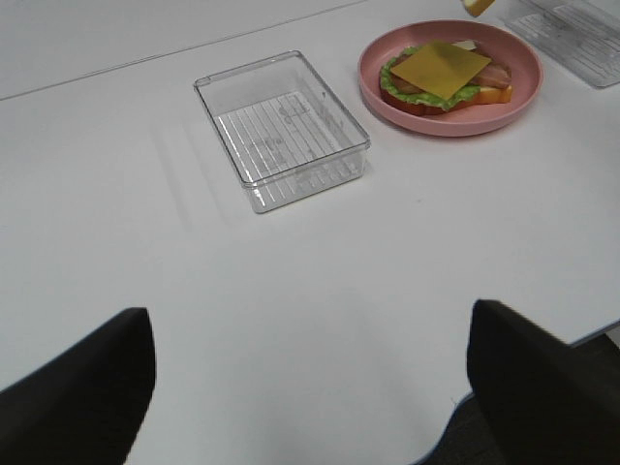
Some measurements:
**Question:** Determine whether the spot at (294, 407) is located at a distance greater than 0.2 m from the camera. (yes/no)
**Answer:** Yes.

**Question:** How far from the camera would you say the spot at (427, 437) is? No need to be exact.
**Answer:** Close to 0.33 m.

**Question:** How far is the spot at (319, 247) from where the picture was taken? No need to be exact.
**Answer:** It's about 0.44 m away.

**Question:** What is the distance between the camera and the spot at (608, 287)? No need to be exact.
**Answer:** Roughly 0.40 m from the viewpoint.

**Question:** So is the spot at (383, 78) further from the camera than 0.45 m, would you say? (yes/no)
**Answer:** Yes.

